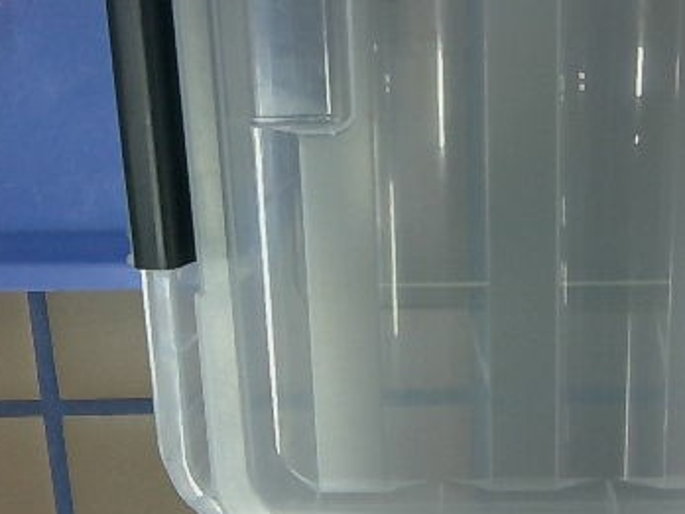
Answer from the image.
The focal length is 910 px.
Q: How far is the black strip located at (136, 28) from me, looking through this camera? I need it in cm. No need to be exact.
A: 28
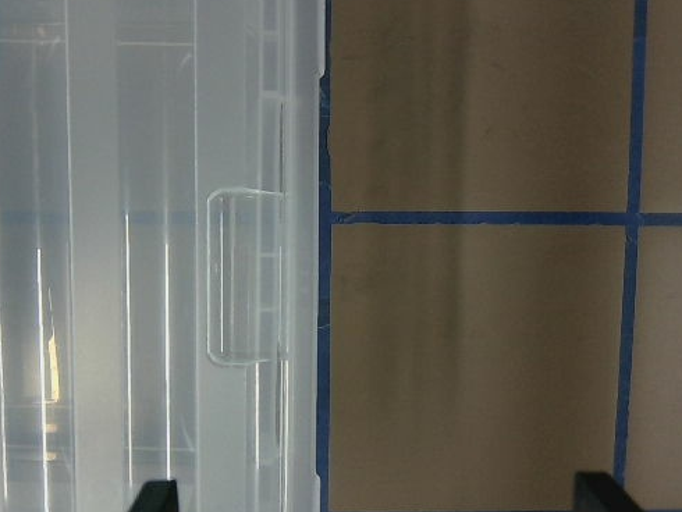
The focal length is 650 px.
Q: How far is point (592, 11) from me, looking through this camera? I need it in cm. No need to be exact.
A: 49
